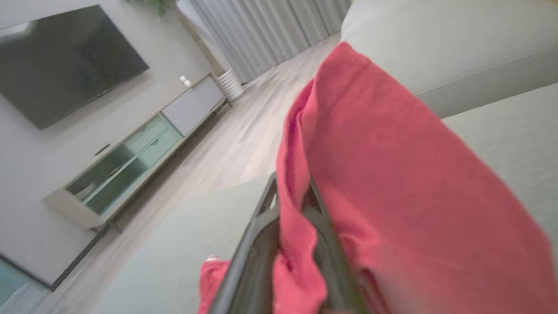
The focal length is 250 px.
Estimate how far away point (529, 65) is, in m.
0.39
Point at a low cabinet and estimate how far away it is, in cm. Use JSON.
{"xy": [132, 167], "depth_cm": 200.7}
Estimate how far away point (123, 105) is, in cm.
236.3
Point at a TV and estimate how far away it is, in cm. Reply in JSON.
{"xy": [52, 62], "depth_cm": 188.2}
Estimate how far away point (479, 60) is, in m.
0.43
